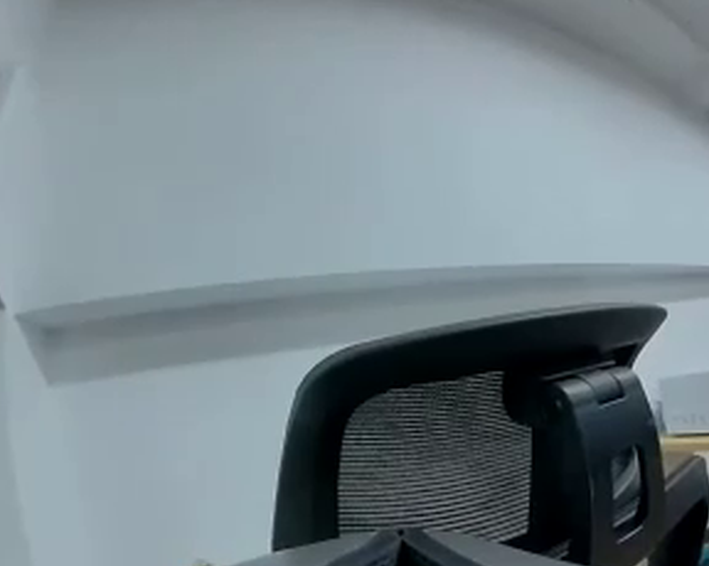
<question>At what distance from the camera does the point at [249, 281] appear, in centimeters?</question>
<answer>approximately 94.4cm</answer>
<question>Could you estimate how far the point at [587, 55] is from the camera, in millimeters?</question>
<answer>approximately 2004mm</answer>
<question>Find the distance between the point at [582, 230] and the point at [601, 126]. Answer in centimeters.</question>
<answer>approximately 83.3cm</answer>
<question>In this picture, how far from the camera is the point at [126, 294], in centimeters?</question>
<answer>approximately 85.2cm</answer>
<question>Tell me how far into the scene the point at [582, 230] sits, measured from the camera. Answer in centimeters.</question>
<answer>approximately 136.9cm</answer>
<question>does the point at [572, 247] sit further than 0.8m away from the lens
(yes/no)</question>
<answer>yes</answer>
